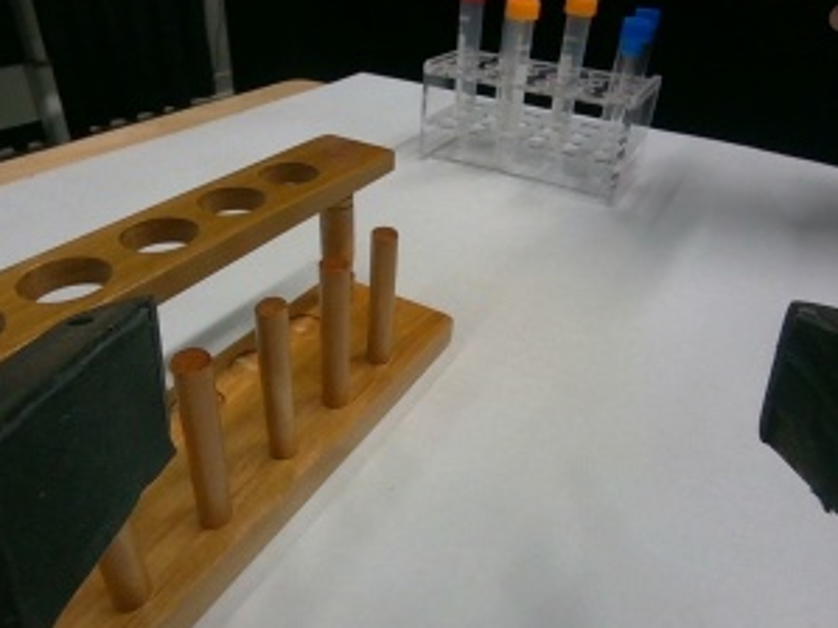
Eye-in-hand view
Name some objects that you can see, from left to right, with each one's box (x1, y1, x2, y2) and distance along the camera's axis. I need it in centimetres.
- clear plastic tube rack: [420, 50, 661, 205]; 42.5 cm
- blue-capped test tube: [608, 17, 653, 121]; 36.9 cm

